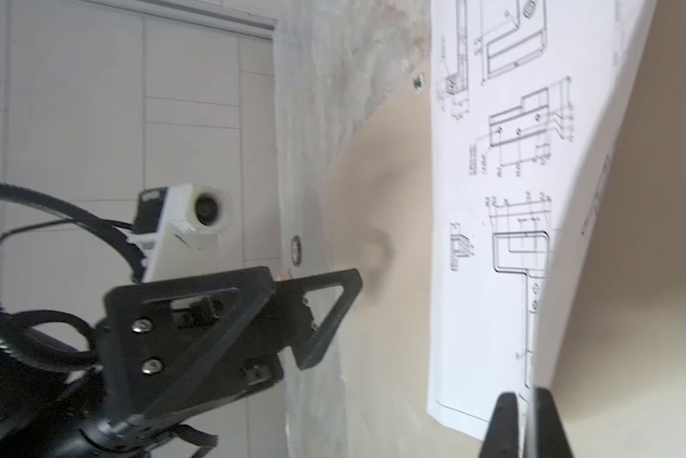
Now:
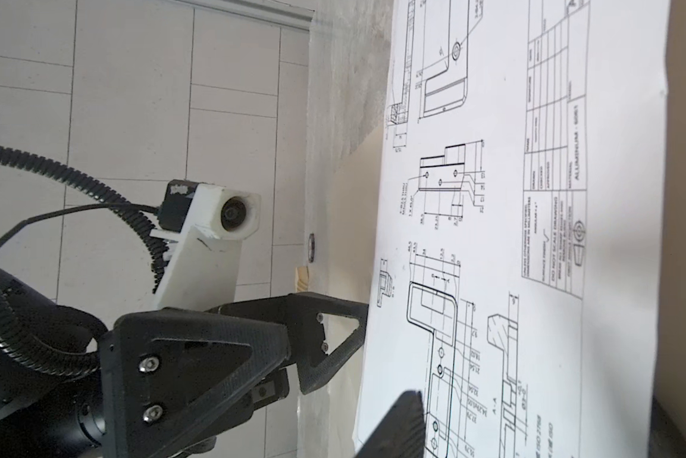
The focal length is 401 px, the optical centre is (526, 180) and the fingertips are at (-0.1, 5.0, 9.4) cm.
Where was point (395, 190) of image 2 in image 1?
[460, 155]
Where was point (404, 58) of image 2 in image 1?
[457, 32]
